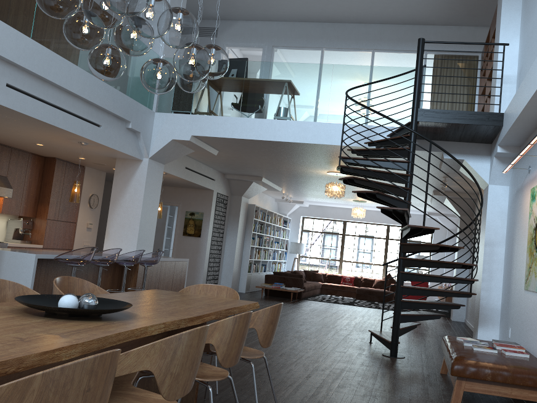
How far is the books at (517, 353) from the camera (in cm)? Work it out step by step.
Endpoints: (501, 352), (529, 354)
Physical span: about 26.9 cm
Apparent span = sqrt((529 - 501)^2 + (354 - 352)^2) = 28 px
Focal length: about 550 px
Depth = focal length * physical span / apparent span = 550 * 26.9 / 28 = 528.4 cm
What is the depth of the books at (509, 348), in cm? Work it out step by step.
Endpoints: (492, 345), (525, 349)
Physical span: about 34.1 cm
Apparent span = sqrt((525 - 492)^2 + (349 - 345)^2) = 33 px
Depth = focal length * physical span / apparent span = 550 * 34.1 / 33 = 568.3 cm
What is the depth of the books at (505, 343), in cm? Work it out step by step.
Endpoints: (492, 342), (521, 345)
Physical span: about 32.2 cm
Apparent span = sqrt((521 - 492)^2 + (345 - 342)^2) = 29 px
Depth = focal length * physical span / apparent span = 550 * 32.2 / 29 = 610.7 cm
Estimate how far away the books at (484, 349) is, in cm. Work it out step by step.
Endpoints: (472, 347), (497, 352)
Physical span: about 25.3 cm
Apparent span = sqrt((497 - 472)^2 + (352 - 347)^2) = 25 px
Depth = focal length * physical span / apparent span = 550 * 25.3 / 25 = 556.6 cm
